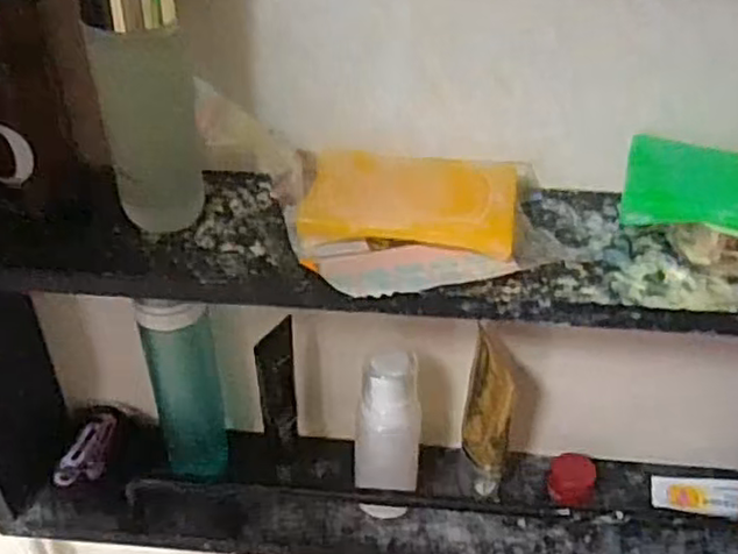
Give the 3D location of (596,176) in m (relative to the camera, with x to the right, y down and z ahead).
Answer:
(0.134, -0.059, 0.456)

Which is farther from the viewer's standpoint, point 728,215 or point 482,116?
point 482,116

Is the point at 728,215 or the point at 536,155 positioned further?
the point at 536,155

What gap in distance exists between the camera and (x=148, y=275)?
0.401m

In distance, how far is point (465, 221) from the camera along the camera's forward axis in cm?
39.5

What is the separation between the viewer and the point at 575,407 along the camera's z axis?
0.589 metres

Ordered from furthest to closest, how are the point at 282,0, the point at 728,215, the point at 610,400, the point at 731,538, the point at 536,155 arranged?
the point at 610,400 > the point at 731,538 > the point at 536,155 > the point at 282,0 > the point at 728,215

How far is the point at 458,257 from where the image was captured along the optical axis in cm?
40.2

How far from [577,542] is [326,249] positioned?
286mm

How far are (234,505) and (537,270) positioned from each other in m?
0.299

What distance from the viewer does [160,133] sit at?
1.331 ft

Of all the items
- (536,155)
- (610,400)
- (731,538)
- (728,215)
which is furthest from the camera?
(610,400)

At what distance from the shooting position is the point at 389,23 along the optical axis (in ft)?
1.375

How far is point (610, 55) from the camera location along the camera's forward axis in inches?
16.47

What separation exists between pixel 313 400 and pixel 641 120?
307 mm

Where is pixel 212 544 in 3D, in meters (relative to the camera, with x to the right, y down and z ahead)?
(-0.110, 0.188, 0.546)

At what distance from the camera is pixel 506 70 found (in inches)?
16.92

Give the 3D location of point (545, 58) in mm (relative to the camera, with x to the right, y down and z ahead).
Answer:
(97, -120, 425)

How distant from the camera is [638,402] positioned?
0.592 metres

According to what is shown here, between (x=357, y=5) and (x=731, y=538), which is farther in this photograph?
(x=731, y=538)

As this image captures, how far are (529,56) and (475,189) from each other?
3.20 inches

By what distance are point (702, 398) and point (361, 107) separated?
13.78 inches

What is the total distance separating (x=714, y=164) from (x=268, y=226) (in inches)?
9.26
